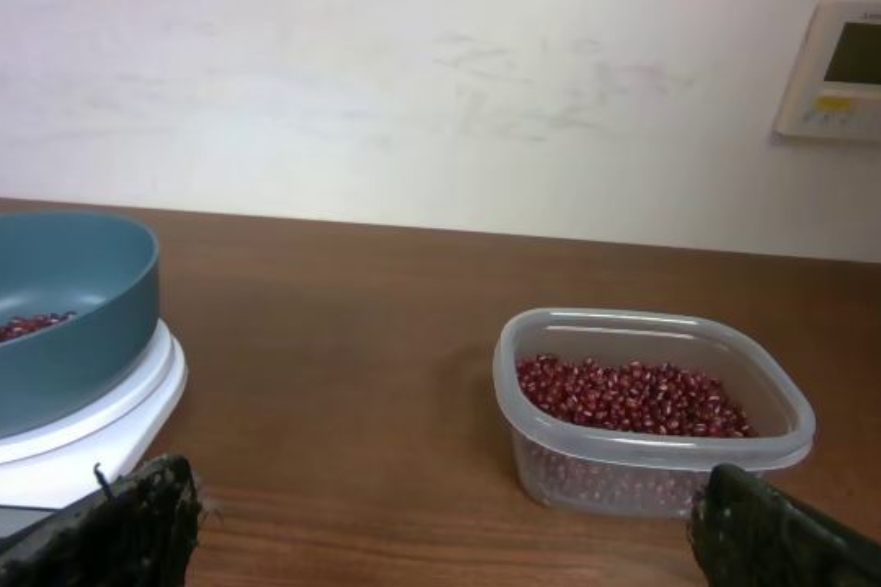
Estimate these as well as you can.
(1) sideways move needed to align with the bowl near x=43, y=261? A rough figure will do.
Solution: I'd say 28 cm left.
(2) Compute the distance along the gripper's forward axis from the finger tips to the bowl near x=43, y=261. A rough figure will do.
Solution: 25 cm forward.
